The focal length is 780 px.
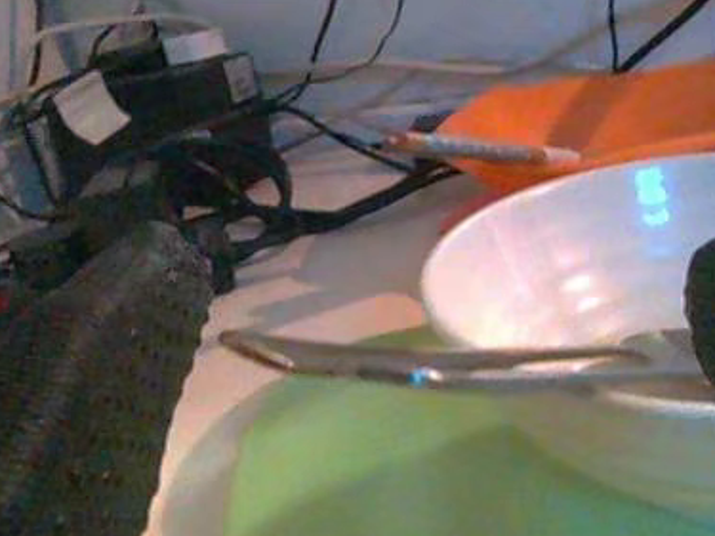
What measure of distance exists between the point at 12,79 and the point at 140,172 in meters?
0.331

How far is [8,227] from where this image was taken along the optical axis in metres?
0.655

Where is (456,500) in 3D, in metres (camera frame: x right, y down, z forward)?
(0.028, 0.066, 0.223)

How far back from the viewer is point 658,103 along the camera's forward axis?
439mm

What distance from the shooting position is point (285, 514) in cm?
23.1

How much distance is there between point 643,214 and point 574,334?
0.161 feet

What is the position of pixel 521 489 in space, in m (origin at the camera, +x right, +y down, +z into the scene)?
(0.046, 0.062, 0.221)

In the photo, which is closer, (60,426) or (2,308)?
(60,426)

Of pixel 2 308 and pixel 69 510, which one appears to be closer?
pixel 69 510

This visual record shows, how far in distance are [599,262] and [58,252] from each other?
0.302 metres

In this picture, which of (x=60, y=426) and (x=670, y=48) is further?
(x=670, y=48)

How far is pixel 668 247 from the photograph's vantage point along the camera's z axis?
249mm

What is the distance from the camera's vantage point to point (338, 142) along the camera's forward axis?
2.021 ft

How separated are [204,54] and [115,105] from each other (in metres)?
0.081

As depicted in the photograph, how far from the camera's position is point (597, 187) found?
0.263 meters

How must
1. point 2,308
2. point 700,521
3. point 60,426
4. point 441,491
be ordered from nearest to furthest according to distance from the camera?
1. point 60,426
2. point 700,521
3. point 441,491
4. point 2,308

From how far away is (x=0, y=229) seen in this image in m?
0.643

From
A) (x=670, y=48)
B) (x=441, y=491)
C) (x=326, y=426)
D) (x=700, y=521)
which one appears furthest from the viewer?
(x=670, y=48)

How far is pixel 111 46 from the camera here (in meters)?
0.674

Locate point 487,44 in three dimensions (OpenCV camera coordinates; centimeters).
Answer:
(9.8, -16.9, 57.0)

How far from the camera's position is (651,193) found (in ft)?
0.847

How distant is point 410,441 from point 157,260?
0.178m
